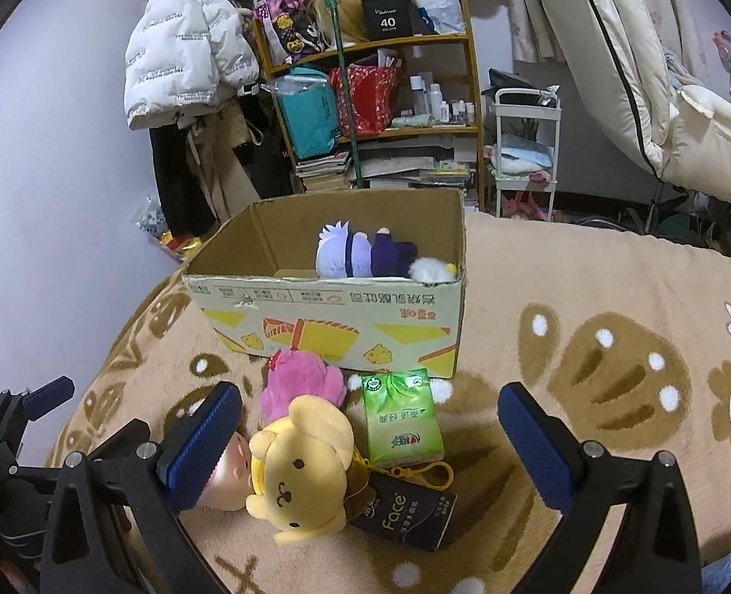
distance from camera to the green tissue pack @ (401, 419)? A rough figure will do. About 0.21 m.
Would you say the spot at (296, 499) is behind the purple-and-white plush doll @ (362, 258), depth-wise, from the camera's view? No.
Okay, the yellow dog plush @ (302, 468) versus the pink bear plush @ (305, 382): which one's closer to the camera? The yellow dog plush.
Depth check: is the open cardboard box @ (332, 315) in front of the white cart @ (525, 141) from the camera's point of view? Yes.
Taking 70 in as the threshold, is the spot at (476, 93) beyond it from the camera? No.
